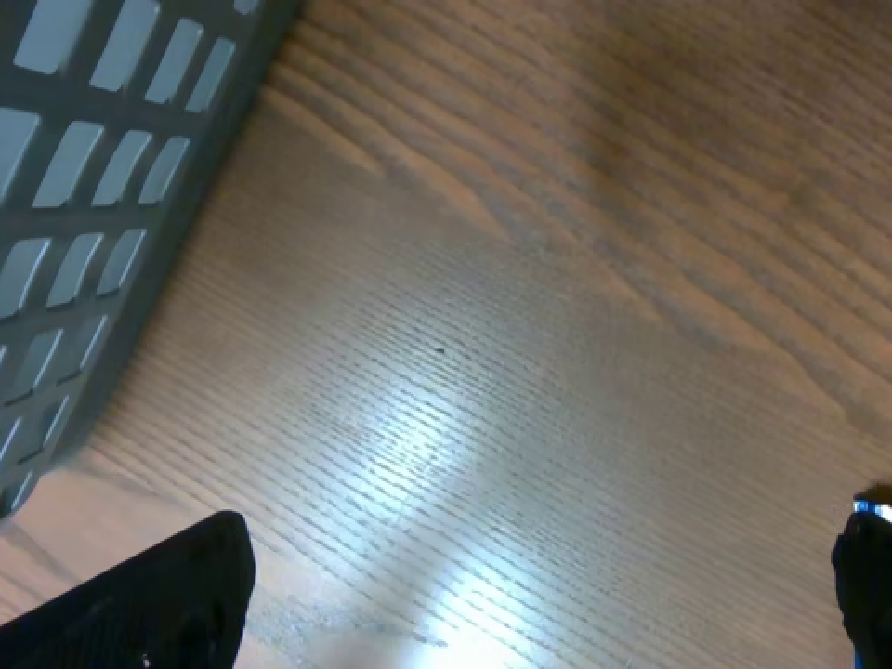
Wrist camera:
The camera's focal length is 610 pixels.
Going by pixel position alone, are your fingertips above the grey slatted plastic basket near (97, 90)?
nope
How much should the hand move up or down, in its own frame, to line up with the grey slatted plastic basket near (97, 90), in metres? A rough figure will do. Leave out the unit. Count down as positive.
-0.06
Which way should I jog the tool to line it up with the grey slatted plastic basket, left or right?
left
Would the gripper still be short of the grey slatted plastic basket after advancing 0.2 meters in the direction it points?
nope
